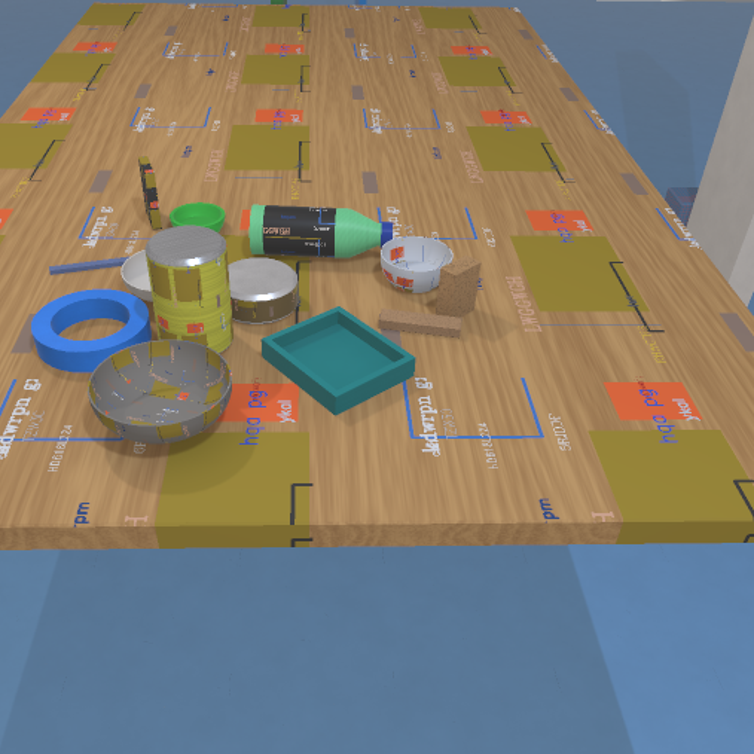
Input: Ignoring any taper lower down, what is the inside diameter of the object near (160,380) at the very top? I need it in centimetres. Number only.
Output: 12
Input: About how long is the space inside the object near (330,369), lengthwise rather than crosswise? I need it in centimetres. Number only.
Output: 10
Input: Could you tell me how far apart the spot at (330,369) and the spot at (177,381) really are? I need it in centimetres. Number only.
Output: 14
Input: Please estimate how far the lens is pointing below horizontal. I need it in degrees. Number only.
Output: 37
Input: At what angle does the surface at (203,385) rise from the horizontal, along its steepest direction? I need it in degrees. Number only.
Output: 37
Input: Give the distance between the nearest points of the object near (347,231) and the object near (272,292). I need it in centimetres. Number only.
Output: 5
